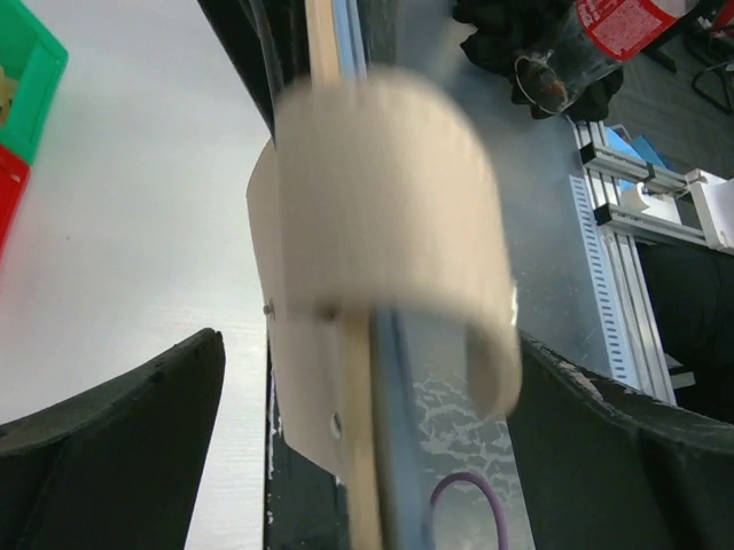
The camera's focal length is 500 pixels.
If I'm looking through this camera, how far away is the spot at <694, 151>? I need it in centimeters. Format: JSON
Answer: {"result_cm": 299.6}
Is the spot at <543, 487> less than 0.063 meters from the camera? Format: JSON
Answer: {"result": false}
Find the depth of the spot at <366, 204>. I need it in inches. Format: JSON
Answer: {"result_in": 3.5}
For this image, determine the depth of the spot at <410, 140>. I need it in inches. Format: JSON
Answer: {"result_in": 3.6}
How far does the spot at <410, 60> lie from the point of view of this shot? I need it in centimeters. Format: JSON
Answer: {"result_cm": 69.1}
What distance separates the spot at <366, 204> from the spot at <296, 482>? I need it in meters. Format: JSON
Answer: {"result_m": 0.387}
